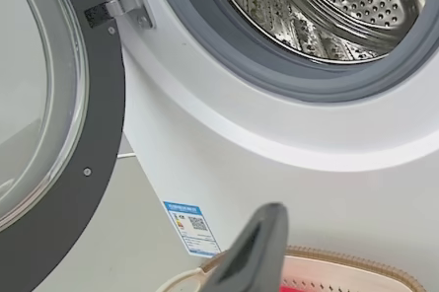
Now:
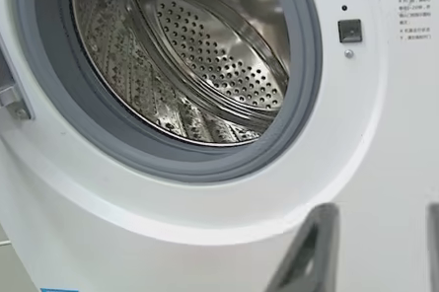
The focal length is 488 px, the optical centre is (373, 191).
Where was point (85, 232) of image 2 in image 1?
[205, 149]
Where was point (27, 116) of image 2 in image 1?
[148, 25]
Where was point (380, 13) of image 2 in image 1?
out of view
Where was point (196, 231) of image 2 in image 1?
[315, 155]
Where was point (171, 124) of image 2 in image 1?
[287, 41]
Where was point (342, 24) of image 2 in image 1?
out of view
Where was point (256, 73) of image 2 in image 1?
out of view
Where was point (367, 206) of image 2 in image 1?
out of view
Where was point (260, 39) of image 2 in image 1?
out of view
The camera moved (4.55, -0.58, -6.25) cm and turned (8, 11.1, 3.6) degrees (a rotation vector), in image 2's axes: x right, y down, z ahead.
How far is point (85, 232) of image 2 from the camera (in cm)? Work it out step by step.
Same point in image 1: (205, 149)
Lens distortion: small
Without the rotation = (205, 149) rotated by (-8, -11.1, -3.6) degrees = (90, 232)
Parallax in x = 90 - 85 = 5 px, too small to triangulate
Depth ≈ 64.0 cm
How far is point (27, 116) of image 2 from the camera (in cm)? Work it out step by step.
Same point in image 1: (148, 25)
Lens distortion: too large to triangulate
Depth ≈ 58.1 cm
